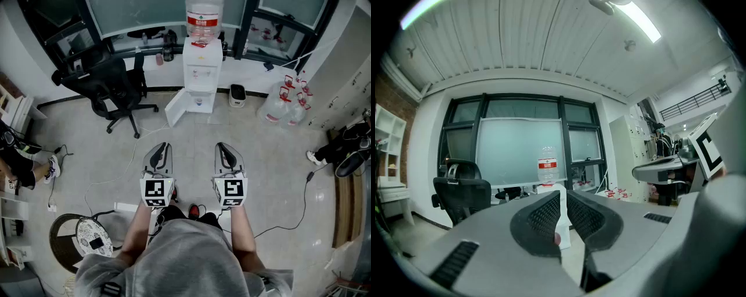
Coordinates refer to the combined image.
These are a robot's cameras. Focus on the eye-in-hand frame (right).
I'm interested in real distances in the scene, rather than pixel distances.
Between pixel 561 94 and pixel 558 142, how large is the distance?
1101 mm

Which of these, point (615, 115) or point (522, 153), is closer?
point (522, 153)

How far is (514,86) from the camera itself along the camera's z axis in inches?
52.71

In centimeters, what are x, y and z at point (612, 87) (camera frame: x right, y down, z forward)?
(139.0, -161.9, 184.3)

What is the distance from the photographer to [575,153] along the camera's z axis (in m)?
1.735

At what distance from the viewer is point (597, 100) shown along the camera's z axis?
1.996 metres

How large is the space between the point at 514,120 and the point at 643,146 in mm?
2549

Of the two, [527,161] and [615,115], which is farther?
[615,115]

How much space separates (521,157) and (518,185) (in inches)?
18.67

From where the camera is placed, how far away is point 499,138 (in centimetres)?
134.7

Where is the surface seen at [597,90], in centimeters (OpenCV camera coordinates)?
(87.8, -139.3, 178.7)

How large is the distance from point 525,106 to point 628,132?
6.628 feet

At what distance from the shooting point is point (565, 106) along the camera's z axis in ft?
6.289

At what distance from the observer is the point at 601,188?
5.805 ft

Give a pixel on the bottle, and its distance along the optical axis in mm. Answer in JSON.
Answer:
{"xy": [546, 165], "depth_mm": 891}

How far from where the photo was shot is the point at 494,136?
1320 mm

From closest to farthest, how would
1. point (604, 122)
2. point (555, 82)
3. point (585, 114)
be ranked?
point (555, 82)
point (604, 122)
point (585, 114)

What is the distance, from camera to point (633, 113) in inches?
91.26
